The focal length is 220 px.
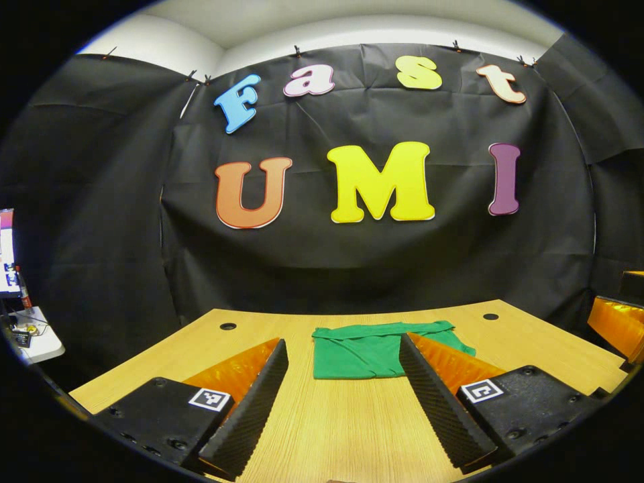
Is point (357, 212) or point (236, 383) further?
point (357, 212)

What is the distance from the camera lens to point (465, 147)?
60.2 cm

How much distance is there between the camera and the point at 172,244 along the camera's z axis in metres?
0.781

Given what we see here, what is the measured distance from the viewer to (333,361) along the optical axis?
1.417 feet

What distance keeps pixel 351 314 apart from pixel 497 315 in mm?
548

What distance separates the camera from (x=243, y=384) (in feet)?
0.272

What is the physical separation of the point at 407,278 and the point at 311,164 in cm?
57.6

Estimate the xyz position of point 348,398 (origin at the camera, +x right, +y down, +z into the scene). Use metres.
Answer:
(0.044, 0.346, 0.309)

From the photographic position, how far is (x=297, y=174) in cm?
72.5

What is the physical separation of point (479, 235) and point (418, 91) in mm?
700

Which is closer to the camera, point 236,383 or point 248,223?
point 236,383

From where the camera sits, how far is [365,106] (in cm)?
64.8

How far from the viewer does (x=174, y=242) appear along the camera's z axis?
78.3 cm

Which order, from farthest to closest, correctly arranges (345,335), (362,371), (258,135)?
(258,135) → (345,335) → (362,371)

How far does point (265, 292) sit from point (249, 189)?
0.434 m

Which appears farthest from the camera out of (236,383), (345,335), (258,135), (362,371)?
(258,135)

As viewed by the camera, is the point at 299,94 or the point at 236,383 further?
the point at 299,94

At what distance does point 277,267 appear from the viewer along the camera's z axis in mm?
747

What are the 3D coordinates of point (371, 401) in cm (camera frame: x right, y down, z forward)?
(8.6, 34.7, 29.4)

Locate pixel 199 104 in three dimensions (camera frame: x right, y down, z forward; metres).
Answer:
(-0.642, -0.788, 0.745)

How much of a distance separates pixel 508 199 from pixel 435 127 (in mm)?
424

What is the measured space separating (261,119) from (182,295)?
36.47 inches

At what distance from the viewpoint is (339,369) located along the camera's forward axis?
1.315 ft
